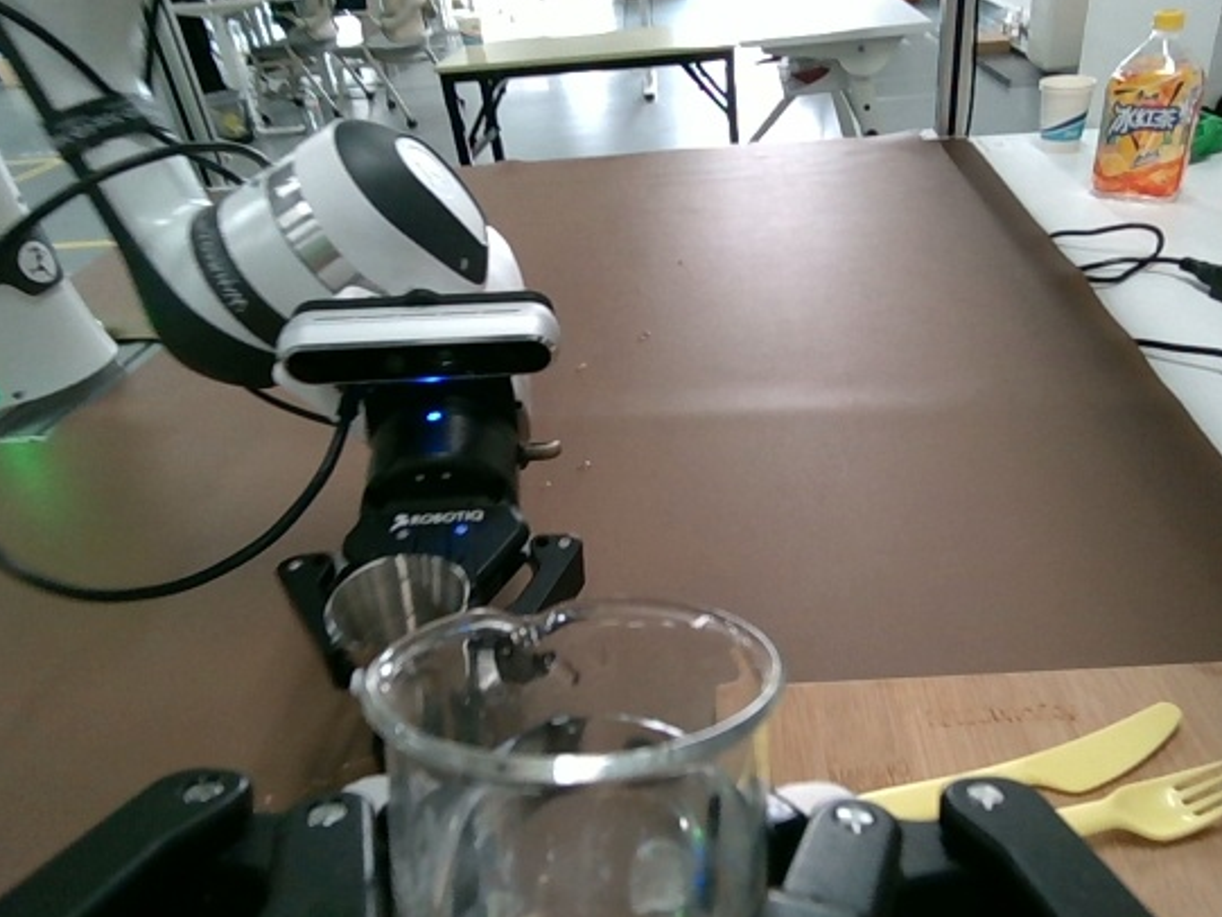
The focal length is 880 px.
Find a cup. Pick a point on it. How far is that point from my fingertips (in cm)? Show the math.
Where the fingertips would meet: pixel (616, 737), depth ~ 16.4 cm
Cup: pixel (581, 782), depth ~ 11.0 cm
Ahead = object depth - fingertip depth = 11.0 - 16.4 = -5.4 cm
Right of the fingertips ~ -0.1 cm
Down from the fingertips ~ -1.4 cm
Straight-line distance = sqrt(ahead**2 + right**2 + down**2) = sqrt((-5.4)**2 + (-0.1)**2 + (-1.4)**2) = 5.6 cm
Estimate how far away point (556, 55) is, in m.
2.297
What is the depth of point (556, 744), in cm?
15.1
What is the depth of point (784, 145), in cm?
131.2
